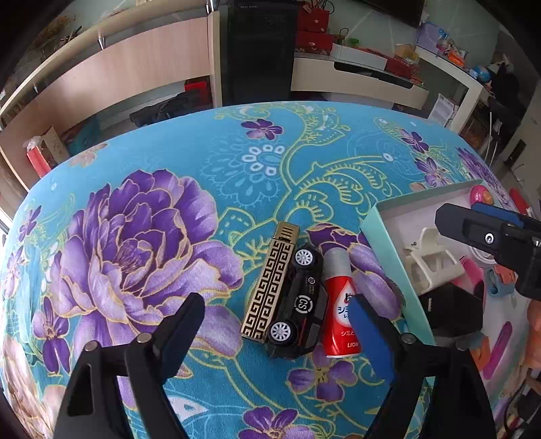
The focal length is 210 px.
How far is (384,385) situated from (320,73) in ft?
4.465

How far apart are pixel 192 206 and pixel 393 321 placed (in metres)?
0.184

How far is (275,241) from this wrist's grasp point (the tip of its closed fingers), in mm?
33

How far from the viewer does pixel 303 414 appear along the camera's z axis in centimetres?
9.3

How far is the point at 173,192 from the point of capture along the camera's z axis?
0.167 metres

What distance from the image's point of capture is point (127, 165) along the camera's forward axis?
183 mm

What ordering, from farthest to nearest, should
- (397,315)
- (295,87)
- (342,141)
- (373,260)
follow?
1. (295,87)
2. (342,141)
3. (373,260)
4. (397,315)

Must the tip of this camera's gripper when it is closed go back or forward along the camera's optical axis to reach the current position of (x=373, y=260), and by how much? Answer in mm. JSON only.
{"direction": "forward", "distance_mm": 23}

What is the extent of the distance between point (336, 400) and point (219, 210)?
16.4cm

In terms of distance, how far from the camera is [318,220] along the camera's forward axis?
166 millimetres

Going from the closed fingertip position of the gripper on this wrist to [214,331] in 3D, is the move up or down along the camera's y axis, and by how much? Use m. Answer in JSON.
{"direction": "down", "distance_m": 0.024}

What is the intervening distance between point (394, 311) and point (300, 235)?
96 millimetres

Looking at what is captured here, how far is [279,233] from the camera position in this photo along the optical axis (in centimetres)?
13.6

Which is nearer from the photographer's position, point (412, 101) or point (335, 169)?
point (335, 169)

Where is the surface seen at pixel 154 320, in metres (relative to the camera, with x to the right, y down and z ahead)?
(-0.082, 0.056, 0.116)

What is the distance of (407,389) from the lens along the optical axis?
42mm

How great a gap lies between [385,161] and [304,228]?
0.148m

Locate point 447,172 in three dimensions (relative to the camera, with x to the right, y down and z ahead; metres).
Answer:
(0.275, -0.105, 0.232)

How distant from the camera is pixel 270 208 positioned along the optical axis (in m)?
0.165

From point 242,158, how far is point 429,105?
6.741 feet

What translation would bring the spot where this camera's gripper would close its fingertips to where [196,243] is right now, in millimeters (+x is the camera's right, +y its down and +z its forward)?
(-58, -30, 16)

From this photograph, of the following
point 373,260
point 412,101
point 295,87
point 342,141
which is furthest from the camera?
point 412,101

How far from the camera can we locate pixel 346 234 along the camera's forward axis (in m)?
0.164

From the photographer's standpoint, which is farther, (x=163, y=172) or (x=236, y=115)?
(x=236, y=115)

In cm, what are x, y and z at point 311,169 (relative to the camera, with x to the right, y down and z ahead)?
(3.6, -6.7, 19.1)

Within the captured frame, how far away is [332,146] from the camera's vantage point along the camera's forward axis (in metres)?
0.211
